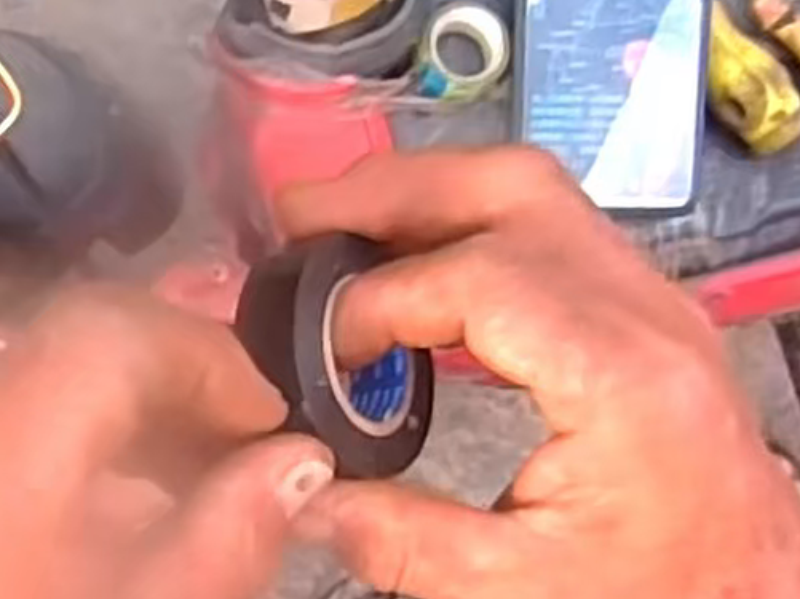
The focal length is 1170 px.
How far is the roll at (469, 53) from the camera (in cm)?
48.5
